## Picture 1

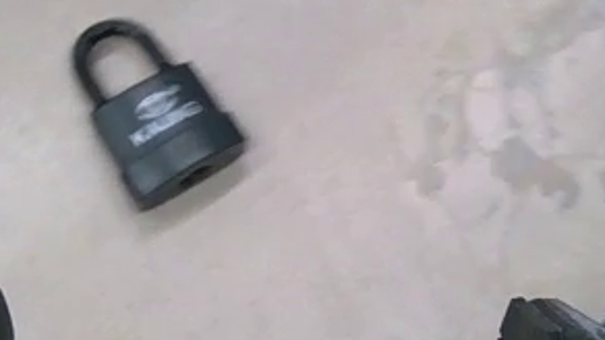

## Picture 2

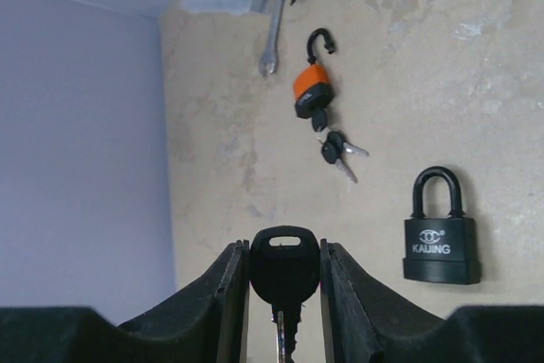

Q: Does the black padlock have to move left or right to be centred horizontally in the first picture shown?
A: right
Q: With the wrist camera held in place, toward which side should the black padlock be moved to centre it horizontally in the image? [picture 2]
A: left
